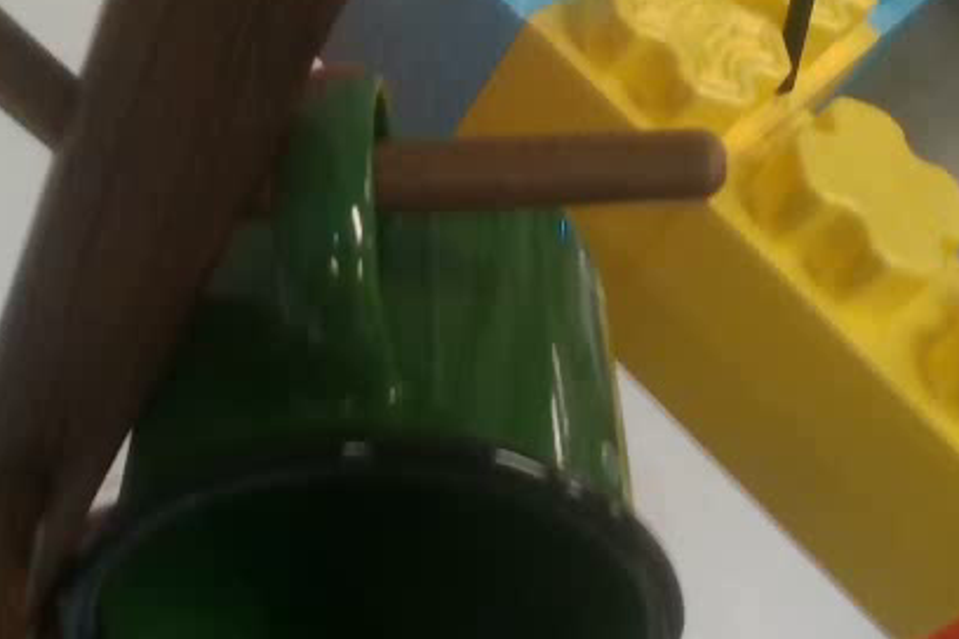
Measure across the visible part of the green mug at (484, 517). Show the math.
Real size: about 8.0 cm
Opposite edges: (171, 364), (680, 613)
Apparent size = sqrt((680 - 171)^2 + (613 - 364)^2) = 567 px
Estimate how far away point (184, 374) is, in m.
0.20
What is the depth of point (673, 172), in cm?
17.8
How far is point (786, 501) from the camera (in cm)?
88.9
